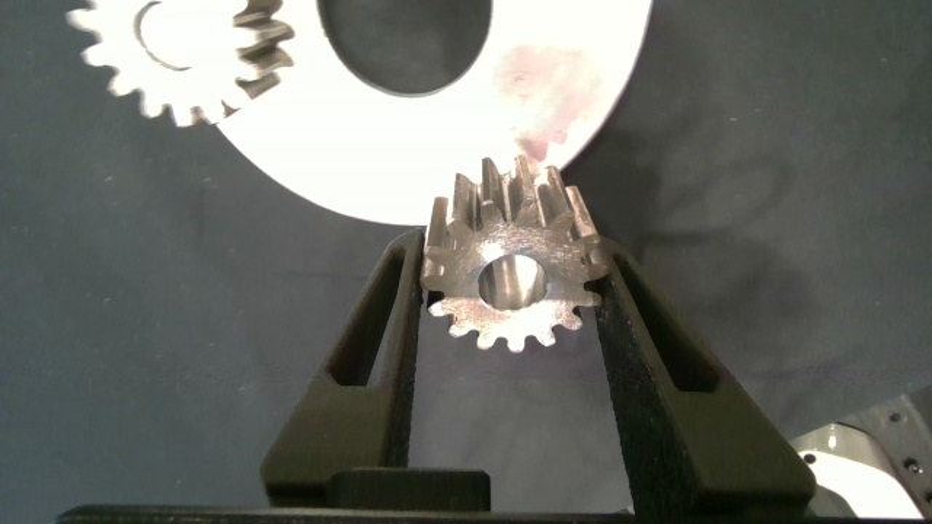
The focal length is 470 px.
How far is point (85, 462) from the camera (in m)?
0.239
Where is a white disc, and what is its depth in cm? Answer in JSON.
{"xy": [367, 147], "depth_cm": 15.3}
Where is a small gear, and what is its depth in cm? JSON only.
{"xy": [506, 290], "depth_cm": 11.2}
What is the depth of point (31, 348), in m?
0.200
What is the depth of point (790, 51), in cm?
14.6
